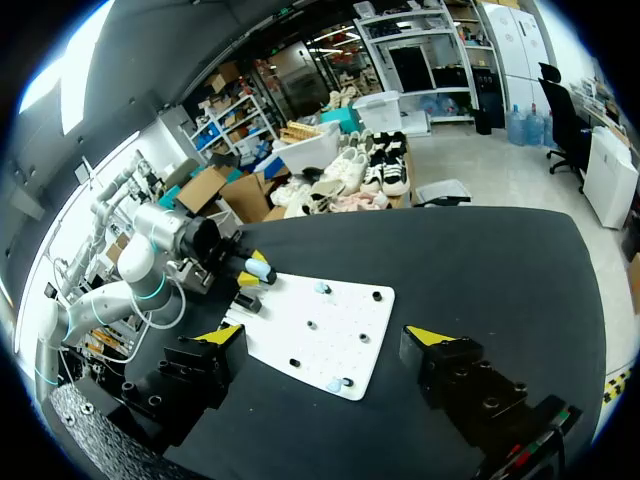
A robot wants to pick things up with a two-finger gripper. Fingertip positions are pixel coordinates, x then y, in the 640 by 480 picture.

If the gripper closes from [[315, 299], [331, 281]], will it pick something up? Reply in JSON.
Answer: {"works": true}

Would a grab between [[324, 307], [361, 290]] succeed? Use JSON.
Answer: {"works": false, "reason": "misses"}

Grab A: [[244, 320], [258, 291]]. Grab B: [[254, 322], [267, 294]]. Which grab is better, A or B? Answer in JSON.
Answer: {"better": "B", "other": "blocked"}

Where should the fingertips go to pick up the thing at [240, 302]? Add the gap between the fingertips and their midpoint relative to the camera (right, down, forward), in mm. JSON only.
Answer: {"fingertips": [[236, 305], [269, 306]], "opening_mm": 86, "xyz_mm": [-131, 98, 355]}

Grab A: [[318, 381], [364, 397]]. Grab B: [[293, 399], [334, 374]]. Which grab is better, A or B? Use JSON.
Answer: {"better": "A", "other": "slips"}

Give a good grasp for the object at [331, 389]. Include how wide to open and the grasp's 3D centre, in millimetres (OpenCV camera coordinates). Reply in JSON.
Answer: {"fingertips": [[337, 401], [346, 372]], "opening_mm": 38, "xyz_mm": [20, 159, 209]}

